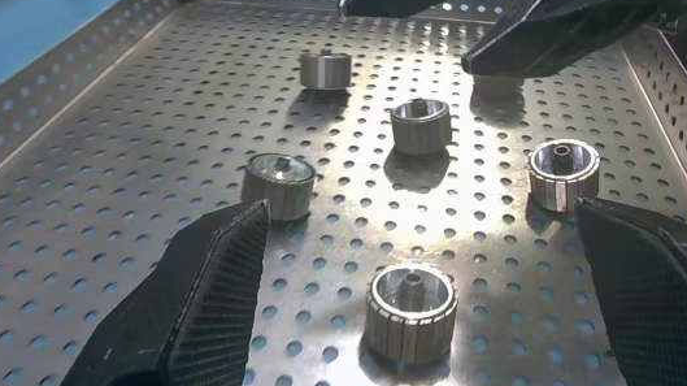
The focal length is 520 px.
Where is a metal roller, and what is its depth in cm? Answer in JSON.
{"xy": [564, 167], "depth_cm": 27.7}
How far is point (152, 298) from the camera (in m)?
0.068
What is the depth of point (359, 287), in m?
0.232
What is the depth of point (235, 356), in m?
0.079
